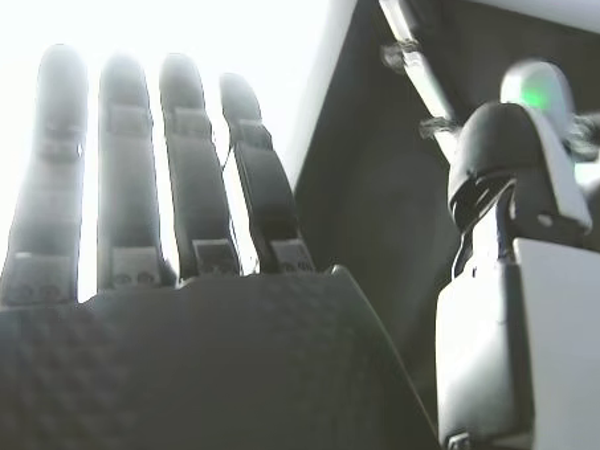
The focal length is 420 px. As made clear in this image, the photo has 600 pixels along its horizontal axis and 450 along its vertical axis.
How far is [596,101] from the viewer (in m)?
0.744

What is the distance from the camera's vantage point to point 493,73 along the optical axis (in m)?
0.799

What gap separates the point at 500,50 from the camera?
78.2cm

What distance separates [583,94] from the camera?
748 mm

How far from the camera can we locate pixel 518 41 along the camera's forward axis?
2.508 feet

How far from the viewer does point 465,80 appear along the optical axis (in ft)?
2.692

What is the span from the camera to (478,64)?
80.3 cm

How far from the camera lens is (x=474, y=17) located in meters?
0.780
